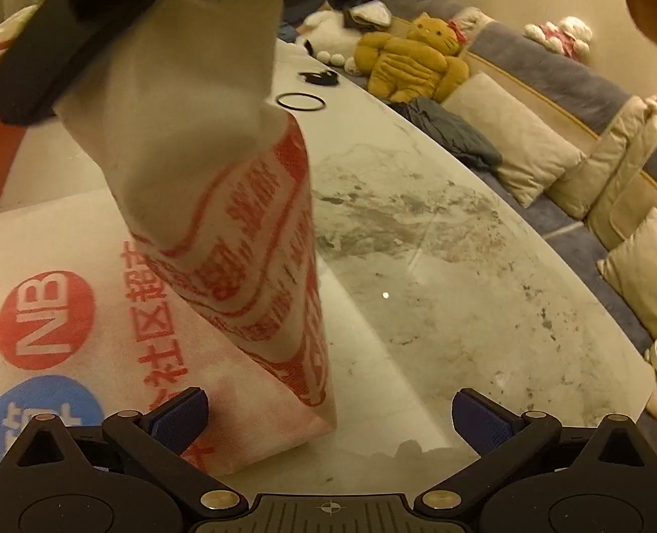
Operator: Estimate the depth separation of pixel x=373, y=233 relative to pixel x=80, y=421. (Unit: millimetres) Answer in a sentence.
Robot: Pixel x=373, y=233 sits 126 mm further back.
Operator: how much behind pixel x=578, y=335 is pixel x=556, y=185
(Unit: millimetres) Answer in a sentence.
Robot: The gap is 815 mm.
Operator: Between pixel x=232, y=394 and pixel x=556, y=185, what's the distance in millimetres? Tell me briefly.
Robot: Straight line: 1226 mm.
Operator: Pixel x=369, y=478 to pixel x=194, y=352, how far in millimetres? Tell me briefly.
Robot: Straight line: 98 mm.
Operator: What's the z-distance of pixel x=194, y=352 from the camera in millimetres? Answer in a sentence.
Robot: I'd say 166 mm.
Operator: Could you estimate how far pixel x=232, y=394 is from the camera in millimetres? Tell me briefly.
Robot: About 155 mm from the camera.
Operator: Straight-line distance, pixel x=373, y=233 to pixel x=80, y=421 in millimetres? Answer in a sentence.
Robot: I get 209 mm.
